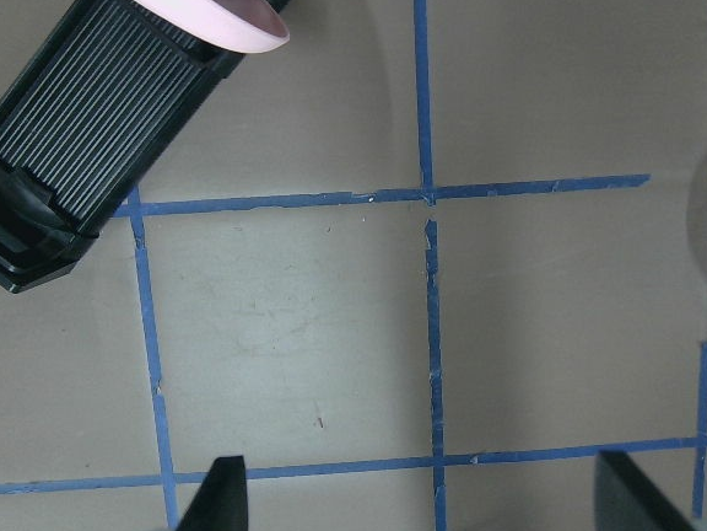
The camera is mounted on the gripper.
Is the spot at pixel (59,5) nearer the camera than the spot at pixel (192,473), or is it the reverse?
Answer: The spot at pixel (59,5)
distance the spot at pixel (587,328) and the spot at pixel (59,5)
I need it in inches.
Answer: 19.4 inches
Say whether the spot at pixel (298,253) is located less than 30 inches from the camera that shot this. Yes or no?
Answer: Yes
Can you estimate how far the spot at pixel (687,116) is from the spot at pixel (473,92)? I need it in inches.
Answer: 6.9 inches
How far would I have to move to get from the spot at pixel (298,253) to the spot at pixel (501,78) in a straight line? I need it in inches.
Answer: 8.4 inches
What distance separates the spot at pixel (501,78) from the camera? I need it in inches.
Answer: 17.6 inches
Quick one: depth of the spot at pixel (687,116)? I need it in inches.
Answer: 17.8 inches
